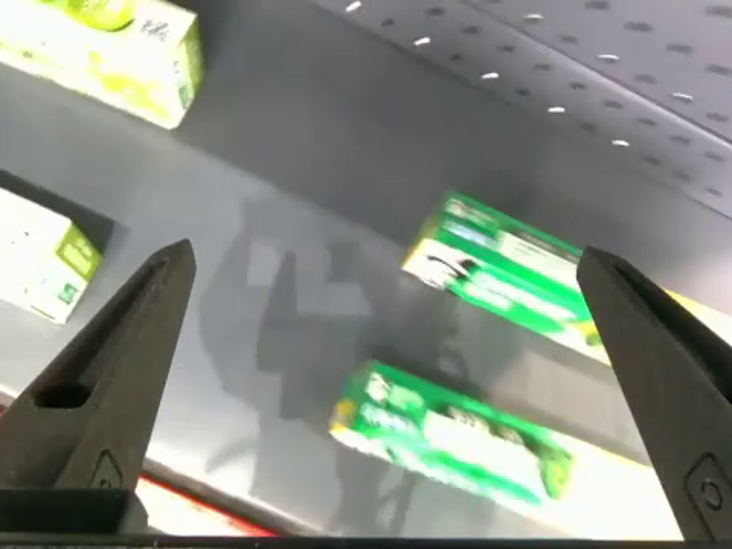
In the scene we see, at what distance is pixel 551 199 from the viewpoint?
334mm

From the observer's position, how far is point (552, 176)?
1.111 ft

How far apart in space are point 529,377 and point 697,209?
0.599 feet

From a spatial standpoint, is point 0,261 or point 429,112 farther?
point 429,112

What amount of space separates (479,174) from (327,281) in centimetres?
12.4

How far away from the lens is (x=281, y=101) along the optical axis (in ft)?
1.054

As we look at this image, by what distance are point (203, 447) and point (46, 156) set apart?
0.189 meters

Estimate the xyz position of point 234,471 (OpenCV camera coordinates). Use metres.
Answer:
(-0.067, 0.101, 0.252)

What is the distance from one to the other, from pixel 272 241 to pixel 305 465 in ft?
0.417

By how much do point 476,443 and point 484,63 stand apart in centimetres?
24.0

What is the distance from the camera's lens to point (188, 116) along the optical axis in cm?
30.9

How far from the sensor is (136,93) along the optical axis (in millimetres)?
277

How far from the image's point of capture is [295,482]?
25.3 centimetres

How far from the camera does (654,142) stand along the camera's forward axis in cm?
32.9

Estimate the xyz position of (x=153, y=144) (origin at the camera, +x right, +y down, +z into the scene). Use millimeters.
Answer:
(-129, -79, 300)

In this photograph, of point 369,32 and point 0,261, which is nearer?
point 0,261

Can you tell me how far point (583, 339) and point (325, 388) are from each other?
14.7cm

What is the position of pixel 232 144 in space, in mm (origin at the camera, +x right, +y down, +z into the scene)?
(-83, -82, 310)

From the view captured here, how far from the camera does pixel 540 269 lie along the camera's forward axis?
256mm

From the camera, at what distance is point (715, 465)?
0.256 feet
